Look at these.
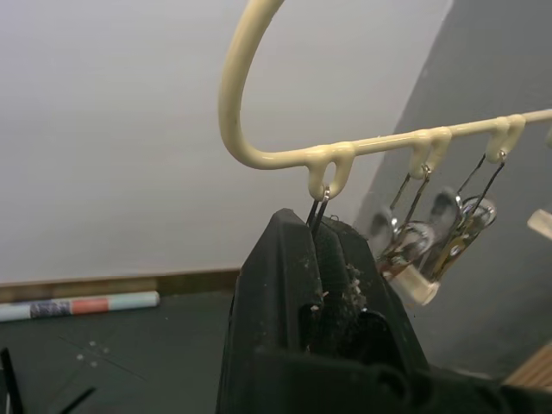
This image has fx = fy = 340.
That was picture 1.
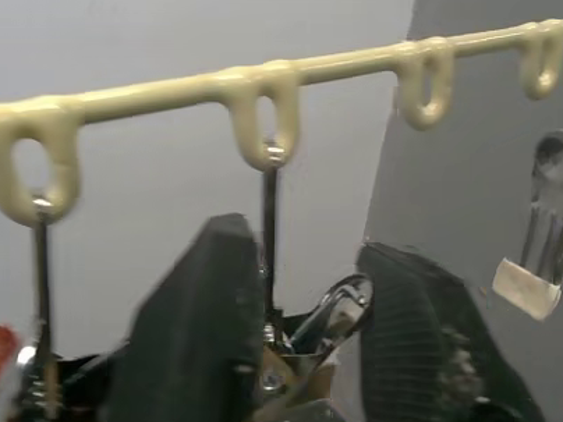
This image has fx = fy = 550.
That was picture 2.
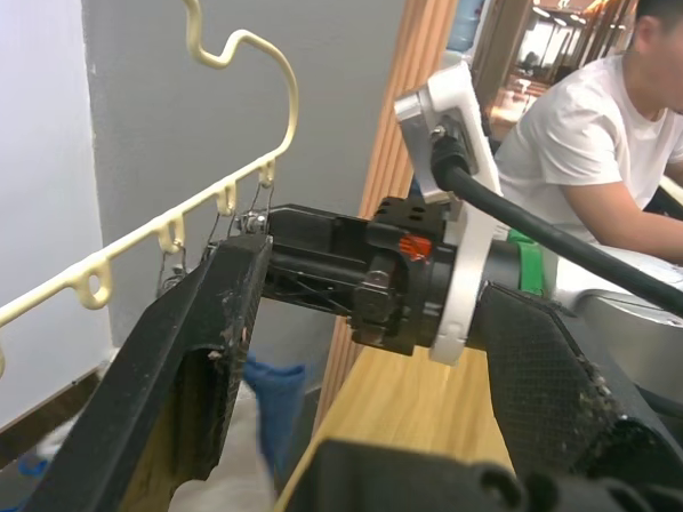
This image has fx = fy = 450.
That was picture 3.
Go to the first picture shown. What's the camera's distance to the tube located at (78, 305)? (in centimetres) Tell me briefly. Approximately 87.6 centimeters.
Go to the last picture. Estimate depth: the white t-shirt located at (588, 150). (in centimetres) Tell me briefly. Around 75.6 centimeters.
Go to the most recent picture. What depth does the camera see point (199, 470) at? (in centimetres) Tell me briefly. Looks like 7.0 centimeters.
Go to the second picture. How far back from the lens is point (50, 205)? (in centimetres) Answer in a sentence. Its depth is about 10.4 centimeters.
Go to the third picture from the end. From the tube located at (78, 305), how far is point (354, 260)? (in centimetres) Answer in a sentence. It's about 99.4 centimeters.
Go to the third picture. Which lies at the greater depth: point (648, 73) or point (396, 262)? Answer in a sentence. It's point (648, 73).
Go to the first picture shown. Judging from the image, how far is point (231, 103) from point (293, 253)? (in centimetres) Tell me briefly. Close to 3.7 centimeters.
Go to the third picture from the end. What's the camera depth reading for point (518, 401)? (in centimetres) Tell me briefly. Close to 5.1 centimeters.
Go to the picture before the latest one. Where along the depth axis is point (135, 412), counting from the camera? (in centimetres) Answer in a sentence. The camera is 6.3 centimeters from point (135, 412).
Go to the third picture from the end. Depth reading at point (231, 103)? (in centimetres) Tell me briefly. 7.8 centimeters.
